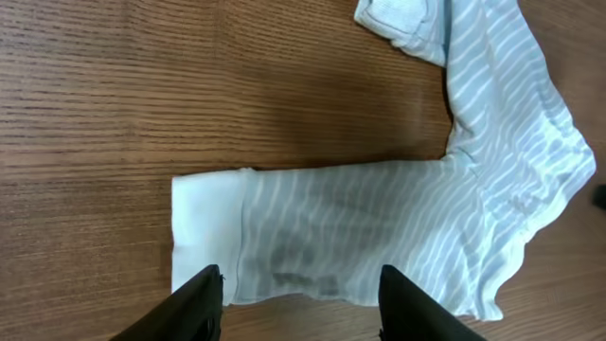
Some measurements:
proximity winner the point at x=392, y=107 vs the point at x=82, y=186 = point at x=82, y=186
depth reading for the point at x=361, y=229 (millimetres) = 205
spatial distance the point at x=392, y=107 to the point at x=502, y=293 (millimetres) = 244
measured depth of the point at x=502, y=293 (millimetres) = 304
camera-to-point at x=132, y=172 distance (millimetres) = 141
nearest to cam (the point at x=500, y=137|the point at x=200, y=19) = point at x=200, y=19
